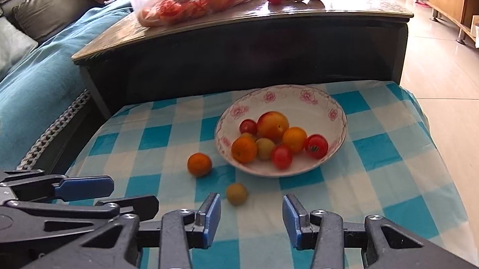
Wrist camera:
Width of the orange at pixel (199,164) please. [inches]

1.3 inches

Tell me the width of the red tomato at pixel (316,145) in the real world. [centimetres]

3.0 centimetres

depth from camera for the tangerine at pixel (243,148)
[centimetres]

31.5 centimetres

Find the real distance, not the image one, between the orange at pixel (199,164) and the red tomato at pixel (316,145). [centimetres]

15.1 centimetres

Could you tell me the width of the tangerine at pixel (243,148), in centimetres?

3.3 centimetres

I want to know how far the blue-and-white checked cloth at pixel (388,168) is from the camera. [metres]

0.292 metres

